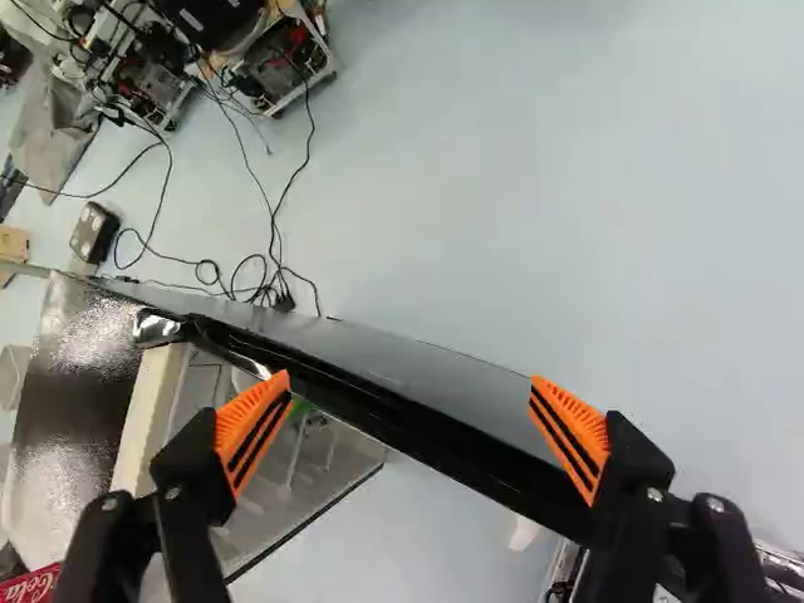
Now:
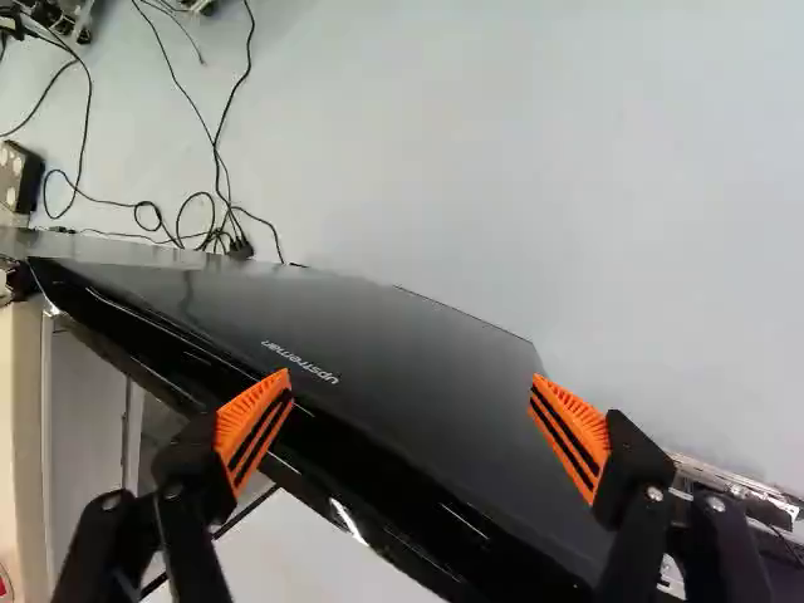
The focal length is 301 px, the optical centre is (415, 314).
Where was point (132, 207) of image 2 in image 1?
[194, 264]
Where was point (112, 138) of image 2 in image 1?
[185, 207]
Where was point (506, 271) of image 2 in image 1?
[521, 332]
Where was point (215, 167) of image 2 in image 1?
[271, 235]
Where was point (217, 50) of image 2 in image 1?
[283, 145]
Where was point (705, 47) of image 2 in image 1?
[687, 151]
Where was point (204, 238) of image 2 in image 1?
[253, 292]
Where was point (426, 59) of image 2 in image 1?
[452, 159]
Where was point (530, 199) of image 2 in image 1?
[541, 270]
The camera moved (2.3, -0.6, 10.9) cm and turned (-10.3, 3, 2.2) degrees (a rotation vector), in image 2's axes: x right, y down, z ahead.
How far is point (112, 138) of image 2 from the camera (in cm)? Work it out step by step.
Match in image 1: (185, 207)
Lens distortion: too large to triangulate
Estimated depth ≈ 139.4 cm
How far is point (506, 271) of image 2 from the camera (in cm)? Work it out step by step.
Match in image 1: (521, 332)
Lens distortion: small
Corrected for the turn = (521, 332) rotated by (10.3, -3, -2.2) degrees = (504, 274)
Parallax in y = 274 - 271 = 3 px, too small to triangulate
Estimated depth ≈ 87.5 cm
